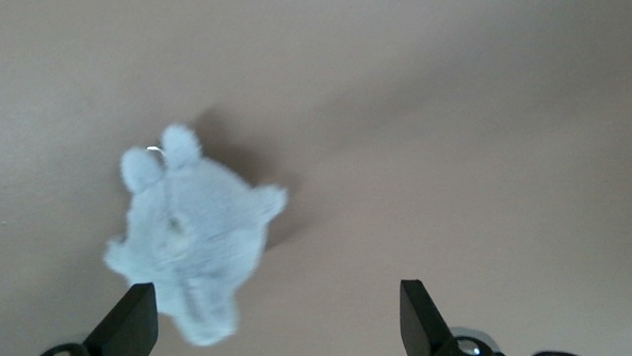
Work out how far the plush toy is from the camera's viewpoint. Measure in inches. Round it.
10 inches.
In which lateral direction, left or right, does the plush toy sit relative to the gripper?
Left.
